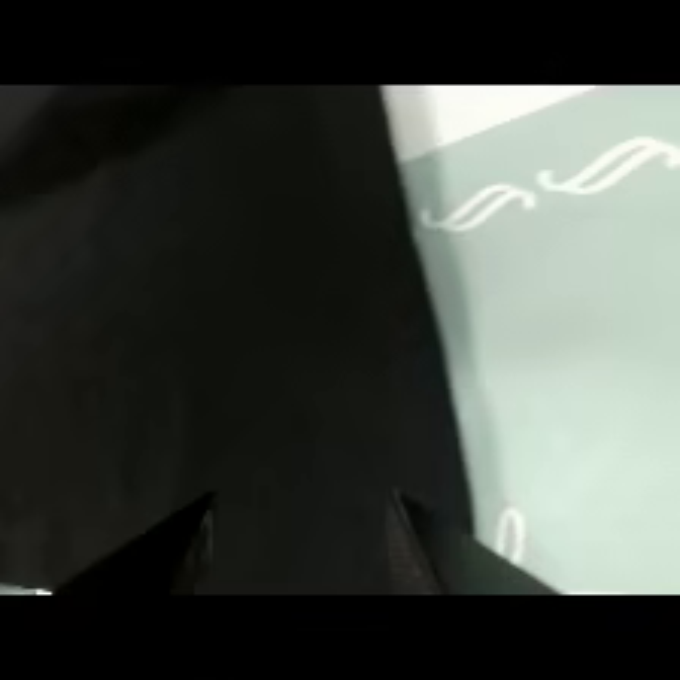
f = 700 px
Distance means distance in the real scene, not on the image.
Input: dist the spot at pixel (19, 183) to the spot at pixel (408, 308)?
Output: Roughly 196 millimeters in a straight line.
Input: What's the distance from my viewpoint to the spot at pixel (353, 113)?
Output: Somewhere near 209 millimeters.
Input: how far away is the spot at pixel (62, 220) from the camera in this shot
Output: Its depth is about 307 millimeters.
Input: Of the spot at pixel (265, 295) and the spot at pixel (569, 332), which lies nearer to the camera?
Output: That would be the spot at pixel (569, 332).
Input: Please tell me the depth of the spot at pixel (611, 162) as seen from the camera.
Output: Depth: 171 millimeters.
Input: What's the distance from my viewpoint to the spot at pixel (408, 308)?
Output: Its depth is about 217 millimeters.
